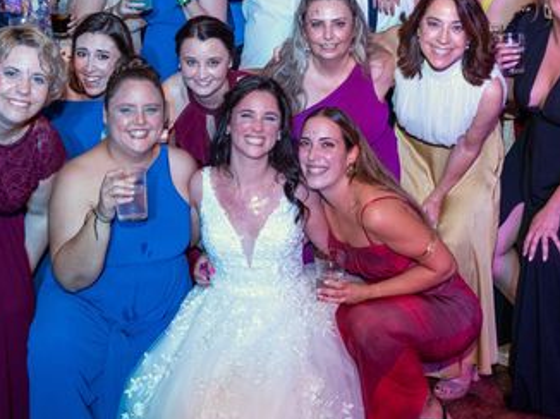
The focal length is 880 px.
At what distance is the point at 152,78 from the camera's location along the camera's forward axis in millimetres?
2599

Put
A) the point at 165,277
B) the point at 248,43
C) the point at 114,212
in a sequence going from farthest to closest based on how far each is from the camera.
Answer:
the point at 248,43 > the point at 165,277 > the point at 114,212

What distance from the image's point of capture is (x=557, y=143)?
301cm

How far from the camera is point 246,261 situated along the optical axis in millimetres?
2748

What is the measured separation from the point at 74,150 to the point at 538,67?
165 cm

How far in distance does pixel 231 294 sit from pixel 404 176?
93 centimetres

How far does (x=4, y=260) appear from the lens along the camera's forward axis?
2.68 metres

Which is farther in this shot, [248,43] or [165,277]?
[248,43]

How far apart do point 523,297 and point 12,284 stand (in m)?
1.69

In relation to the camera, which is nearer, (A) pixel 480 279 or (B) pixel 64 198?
(B) pixel 64 198

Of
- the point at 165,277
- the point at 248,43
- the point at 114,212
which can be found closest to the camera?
the point at 114,212

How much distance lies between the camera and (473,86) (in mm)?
2986

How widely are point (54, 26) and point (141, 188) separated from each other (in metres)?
1.43

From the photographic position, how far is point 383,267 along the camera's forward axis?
9.02ft

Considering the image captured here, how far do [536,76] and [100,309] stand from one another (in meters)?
1.64

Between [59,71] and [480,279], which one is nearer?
[59,71]

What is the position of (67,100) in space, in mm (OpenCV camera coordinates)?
(-776, -398, 3185)

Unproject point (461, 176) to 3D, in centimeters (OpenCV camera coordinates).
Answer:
(64, -12, 313)

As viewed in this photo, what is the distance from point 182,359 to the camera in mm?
2596

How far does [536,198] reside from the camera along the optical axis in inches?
123

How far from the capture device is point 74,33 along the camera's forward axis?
10.3 feet

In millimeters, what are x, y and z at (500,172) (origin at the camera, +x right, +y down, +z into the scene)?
(801, -136, 3225)

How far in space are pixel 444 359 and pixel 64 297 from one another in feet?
3.87
